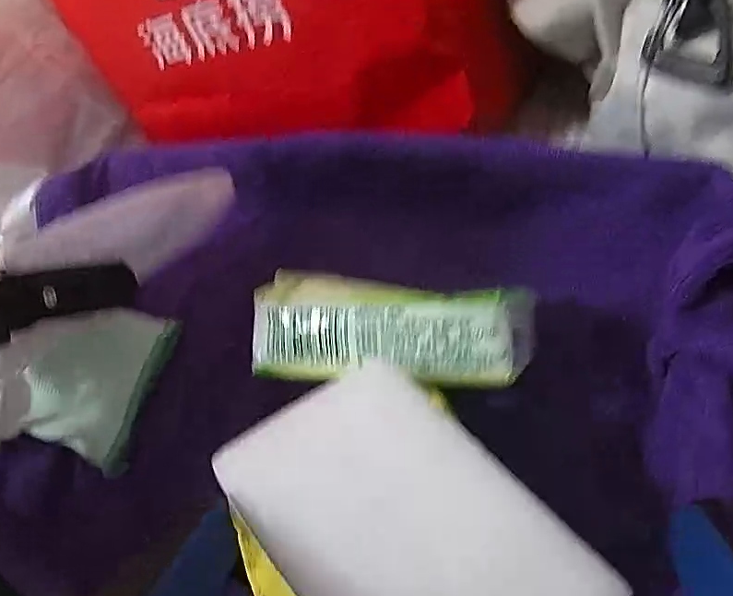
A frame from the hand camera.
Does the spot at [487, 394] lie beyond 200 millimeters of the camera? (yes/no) No.
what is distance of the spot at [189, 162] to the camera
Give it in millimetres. 278 millimeters.
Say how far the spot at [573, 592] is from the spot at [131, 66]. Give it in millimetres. 318 millimeters.
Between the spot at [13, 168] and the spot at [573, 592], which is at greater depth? The spot at [13, 168].
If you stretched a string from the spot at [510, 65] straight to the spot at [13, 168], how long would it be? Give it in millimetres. 309 millimeters.
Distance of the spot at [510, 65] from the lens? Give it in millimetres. 245 millimeters.
